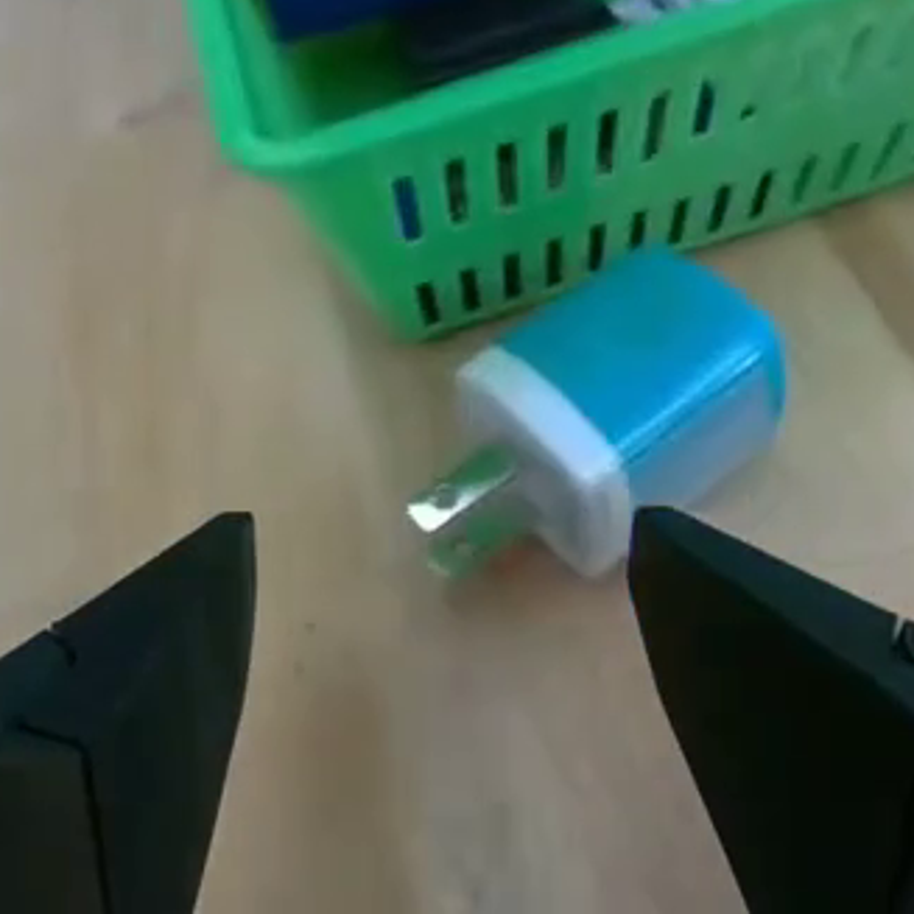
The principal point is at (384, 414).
> What is the position of the blue charger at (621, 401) in meters, measured from the camera along the axes x right, y up, z backward?
(0.030, 0.001, -0.111)
